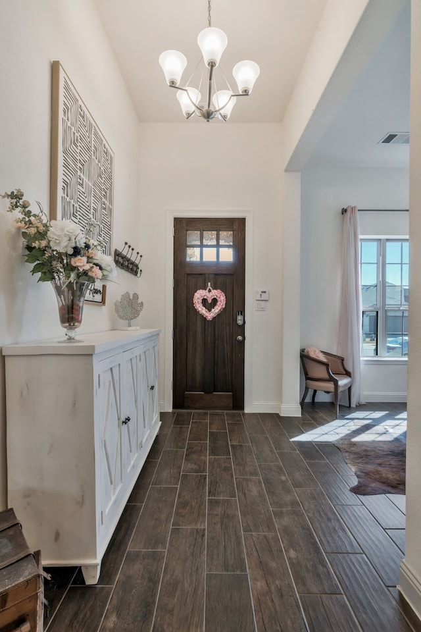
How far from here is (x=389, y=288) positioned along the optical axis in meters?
4.41

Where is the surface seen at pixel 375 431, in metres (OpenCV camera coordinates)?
(1.69, 1.18, 3.16)

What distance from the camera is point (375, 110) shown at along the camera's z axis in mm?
3098

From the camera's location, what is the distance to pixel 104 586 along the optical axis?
4.34 ft

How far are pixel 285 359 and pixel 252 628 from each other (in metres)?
2.63

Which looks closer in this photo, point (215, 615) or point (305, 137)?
point (215, 615)

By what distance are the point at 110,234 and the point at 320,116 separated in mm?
1992

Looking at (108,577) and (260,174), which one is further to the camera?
(260,174)

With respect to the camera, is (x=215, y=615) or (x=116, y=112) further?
(x=116, y=112)

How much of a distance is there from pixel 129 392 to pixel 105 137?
6.70ft

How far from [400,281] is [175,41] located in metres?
3.92

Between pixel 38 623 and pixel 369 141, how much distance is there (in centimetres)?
466

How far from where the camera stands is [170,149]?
372 centimetres

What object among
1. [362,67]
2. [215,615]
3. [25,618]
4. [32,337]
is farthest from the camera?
[362,67]

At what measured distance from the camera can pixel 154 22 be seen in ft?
7.91

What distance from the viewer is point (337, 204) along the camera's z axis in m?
4.26

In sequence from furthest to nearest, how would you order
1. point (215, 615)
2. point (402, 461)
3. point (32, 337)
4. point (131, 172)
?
point (131, 172), point (402, 461), point (32, 337), point (215, 615)

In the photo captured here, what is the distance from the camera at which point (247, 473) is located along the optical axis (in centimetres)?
227

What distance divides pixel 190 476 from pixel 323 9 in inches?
140

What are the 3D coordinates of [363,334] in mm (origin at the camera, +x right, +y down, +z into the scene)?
(2196, 260, 4449)

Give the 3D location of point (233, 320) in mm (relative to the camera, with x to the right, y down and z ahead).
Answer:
(274, 60, 3742)

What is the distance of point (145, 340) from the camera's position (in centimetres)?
239

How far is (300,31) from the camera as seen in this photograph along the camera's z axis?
2.49m
